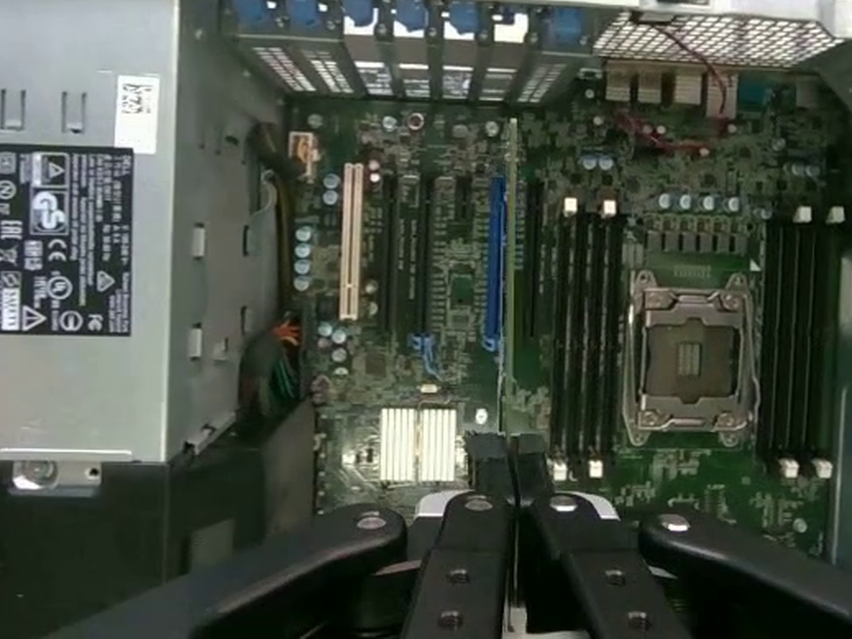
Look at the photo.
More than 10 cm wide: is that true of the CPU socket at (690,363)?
no
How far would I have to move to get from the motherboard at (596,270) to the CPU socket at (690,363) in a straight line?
roughly 8 cm
